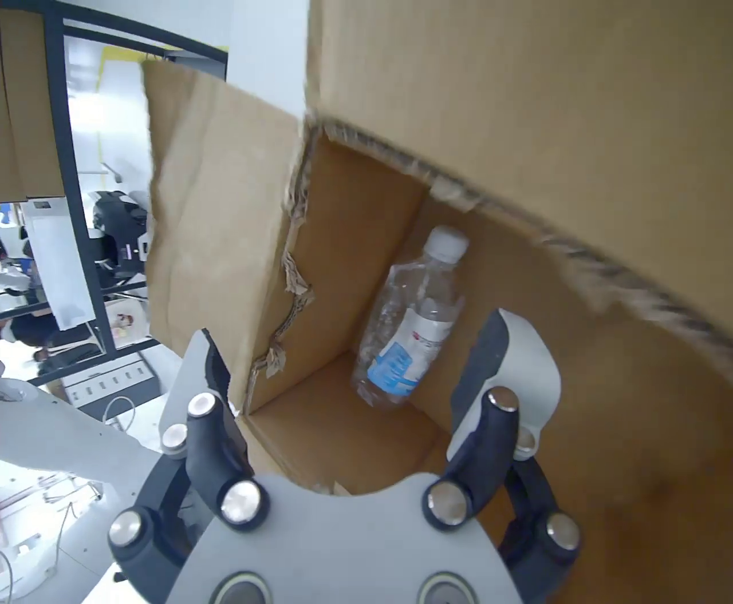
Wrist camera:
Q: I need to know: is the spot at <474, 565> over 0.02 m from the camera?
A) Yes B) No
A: A
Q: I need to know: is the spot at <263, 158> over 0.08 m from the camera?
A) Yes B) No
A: A
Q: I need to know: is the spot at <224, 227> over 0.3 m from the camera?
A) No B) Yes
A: A
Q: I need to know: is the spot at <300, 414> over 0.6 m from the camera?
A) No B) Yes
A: A
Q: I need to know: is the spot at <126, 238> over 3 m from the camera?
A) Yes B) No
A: B
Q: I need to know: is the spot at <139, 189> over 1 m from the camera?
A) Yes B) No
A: A
